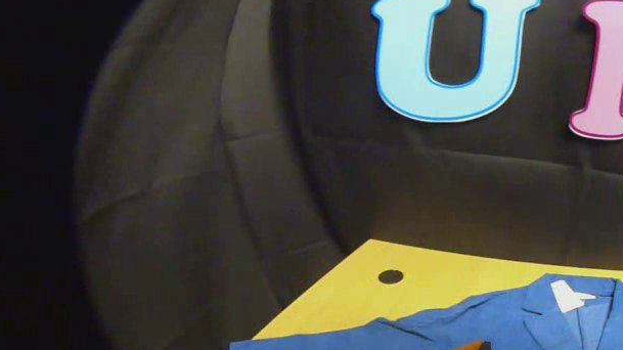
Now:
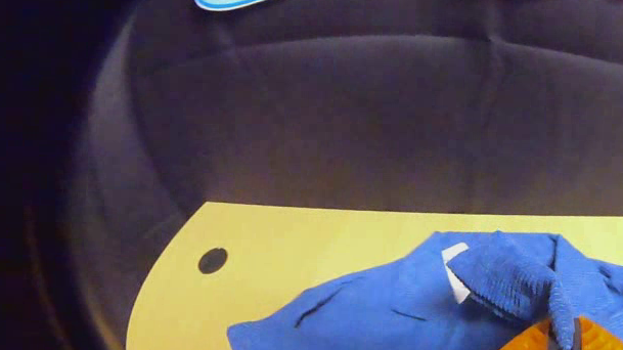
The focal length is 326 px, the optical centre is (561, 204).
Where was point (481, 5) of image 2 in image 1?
[578, 147]
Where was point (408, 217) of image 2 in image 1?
[526, 264]
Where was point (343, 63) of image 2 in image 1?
[497, 172]
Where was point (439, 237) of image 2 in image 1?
[548, 276]
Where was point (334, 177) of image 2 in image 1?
[481, 236]
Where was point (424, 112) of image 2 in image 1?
[545, 205]
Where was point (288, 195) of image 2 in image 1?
[443, 243]
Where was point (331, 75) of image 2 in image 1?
[489, 178]
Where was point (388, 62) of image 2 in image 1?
[525, 176]
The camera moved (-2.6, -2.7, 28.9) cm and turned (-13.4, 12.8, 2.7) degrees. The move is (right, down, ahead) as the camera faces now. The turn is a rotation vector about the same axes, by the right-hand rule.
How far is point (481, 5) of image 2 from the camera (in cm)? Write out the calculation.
In image 1: (578, 147)
Lens distortion: too large to triangulate
Depth ≈ 26.8 cm
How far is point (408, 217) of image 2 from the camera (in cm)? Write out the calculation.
In image 1: (526, 264)
Lens distortion: too large to triangulate
Depth ≈ 40.9 cm
